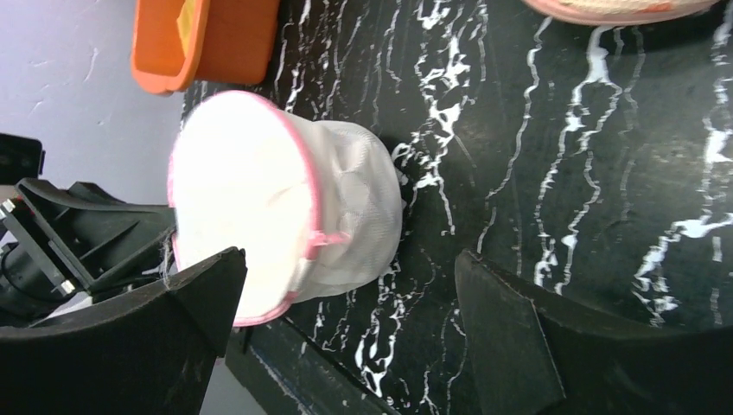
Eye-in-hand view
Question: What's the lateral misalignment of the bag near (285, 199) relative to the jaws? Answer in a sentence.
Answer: Taken left-right from the claw, the bag near (285, 199) is located 1.6 inches to the left.

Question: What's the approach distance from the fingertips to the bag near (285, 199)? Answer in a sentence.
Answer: The bag near (285, 199) lies ahead of the gripper tips, along the gripper axis, by 2.7 inches.

